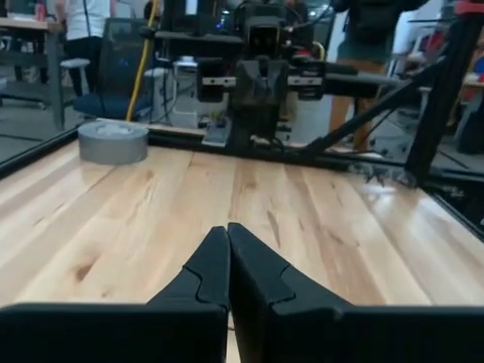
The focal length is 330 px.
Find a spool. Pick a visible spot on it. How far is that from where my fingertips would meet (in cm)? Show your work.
Where the fingertips would meet: at (227, 241), depth ~ 11.0 cm
Spool: at (112, 140), depth ~ 61.7 cm
Forward = object depth - fingertip depth = 61.7 - 11.0 = 50.7 cm
Right of the fingertips ~ -17.0 cm
Down from the fingertips ~ -10.2 cm
Straight-line distance = sqrt(forward**2 + right**2 + down**2) = sqrt(50.7**2 + (-17.0)**2 + (-10.2)**2) = 54.4 cm
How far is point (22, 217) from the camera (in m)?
0.444
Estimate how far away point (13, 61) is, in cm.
311.9
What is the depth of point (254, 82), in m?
0.435
